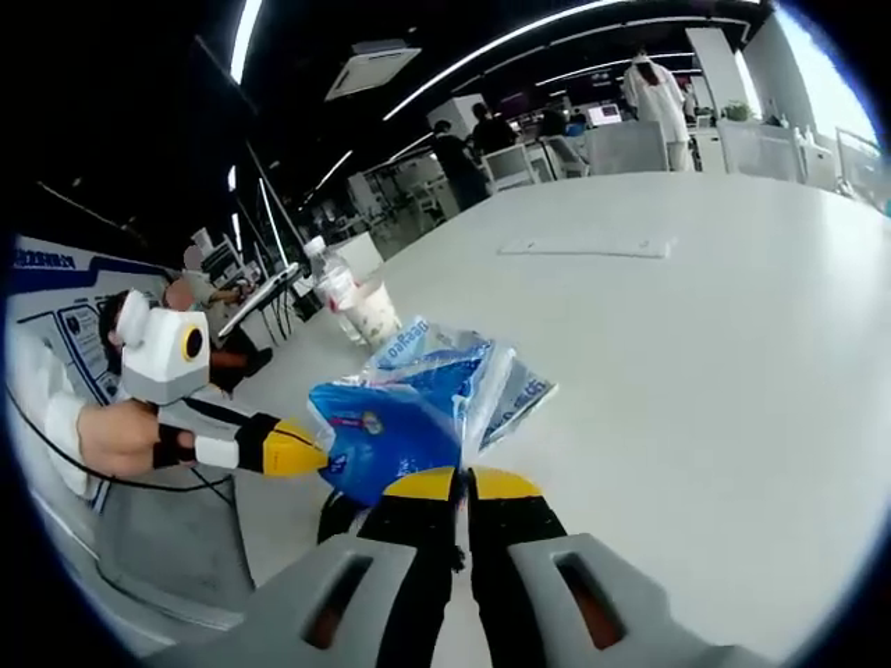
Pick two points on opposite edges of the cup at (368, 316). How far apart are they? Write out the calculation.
Physical size ≈ 5.5 cm
Edges: (356, 328), (388, 299)
Size in pixels = sqrt((388 - 356)^2 + (328 - 299)^2) = 43 px
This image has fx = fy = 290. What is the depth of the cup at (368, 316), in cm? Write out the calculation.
Depth = focal length * physical size / size in pixels = 290 * 5.5 / 43 = 37.1 cm
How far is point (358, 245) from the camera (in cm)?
202.7
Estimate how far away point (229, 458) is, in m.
0.13
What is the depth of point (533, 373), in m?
0.22
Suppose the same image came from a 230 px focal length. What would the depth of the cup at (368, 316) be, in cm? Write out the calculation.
Depth = focal length * physical size / size in pixels = 230 * 5.5 / 43 = 29.4 cm
